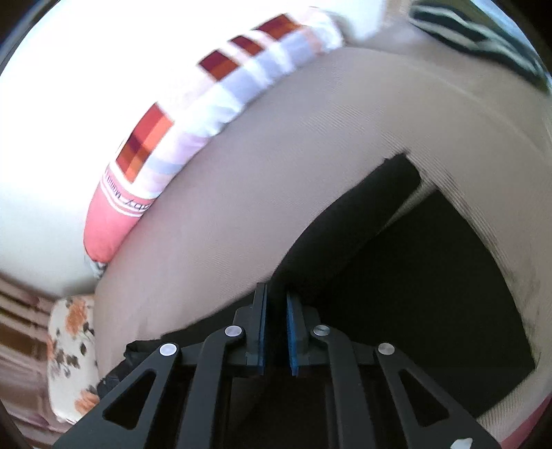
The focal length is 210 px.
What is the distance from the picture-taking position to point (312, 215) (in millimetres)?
203

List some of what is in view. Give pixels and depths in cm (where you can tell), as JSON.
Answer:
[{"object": "dark pants", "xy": [414, 276], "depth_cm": 12.4}, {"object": "striped dark garment", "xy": [476, 31]}, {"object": "floral cushion", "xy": [69, 345]}]

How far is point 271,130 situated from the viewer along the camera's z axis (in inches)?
11.58

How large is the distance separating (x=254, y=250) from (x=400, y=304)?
0.508ft

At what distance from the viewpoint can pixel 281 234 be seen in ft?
0.708

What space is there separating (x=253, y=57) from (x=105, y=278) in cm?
78.7

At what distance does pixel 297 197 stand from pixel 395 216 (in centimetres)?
10.5

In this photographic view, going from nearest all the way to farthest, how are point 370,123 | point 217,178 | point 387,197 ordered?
point 387,197 < point 370,123 < point 217,178

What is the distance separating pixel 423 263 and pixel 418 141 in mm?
125

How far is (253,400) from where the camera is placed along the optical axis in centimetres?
14.2

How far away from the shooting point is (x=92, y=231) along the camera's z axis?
0.466 m

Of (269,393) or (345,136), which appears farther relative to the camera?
(345,136)

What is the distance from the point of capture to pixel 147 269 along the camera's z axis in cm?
36.7

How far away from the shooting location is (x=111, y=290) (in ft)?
1.589

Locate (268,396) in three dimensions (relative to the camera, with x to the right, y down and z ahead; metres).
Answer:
(-0.005, 0.131, 0.137)

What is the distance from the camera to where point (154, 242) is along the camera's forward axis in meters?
0.383

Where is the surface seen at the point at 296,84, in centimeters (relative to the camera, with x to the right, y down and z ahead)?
(4.0, -27.1, 31.2)

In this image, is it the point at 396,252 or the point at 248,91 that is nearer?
the point at 396,252
